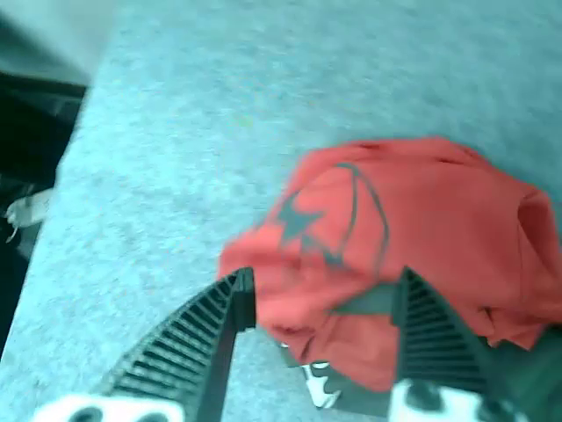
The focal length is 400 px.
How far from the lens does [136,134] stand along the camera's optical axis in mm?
369

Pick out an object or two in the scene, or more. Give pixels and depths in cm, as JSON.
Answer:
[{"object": "red shirt", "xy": [395, 238], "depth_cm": 20.8}]

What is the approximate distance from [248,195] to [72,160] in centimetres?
18.8

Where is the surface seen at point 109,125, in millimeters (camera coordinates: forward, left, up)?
(380, 162, 83)

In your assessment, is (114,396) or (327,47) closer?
(114,396)

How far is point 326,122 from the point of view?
317mm

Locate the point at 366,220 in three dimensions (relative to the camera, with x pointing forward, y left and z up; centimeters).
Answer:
(21.6, -4.8, -0.5)

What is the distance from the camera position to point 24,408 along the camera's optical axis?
361 millimetres

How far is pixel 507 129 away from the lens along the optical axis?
10.93 inches

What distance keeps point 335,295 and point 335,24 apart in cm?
23.1

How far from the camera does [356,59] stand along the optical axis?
12.53 inches

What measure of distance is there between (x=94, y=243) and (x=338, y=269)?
250 millimetres

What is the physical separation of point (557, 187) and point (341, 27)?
200 millimetres

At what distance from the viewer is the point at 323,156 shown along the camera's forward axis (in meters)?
0.260

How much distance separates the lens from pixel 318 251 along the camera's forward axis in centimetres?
22.1

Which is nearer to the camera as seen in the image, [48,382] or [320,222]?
[320,222]

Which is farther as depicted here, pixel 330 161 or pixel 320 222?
pixel 330 161

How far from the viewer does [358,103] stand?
0.312 meters
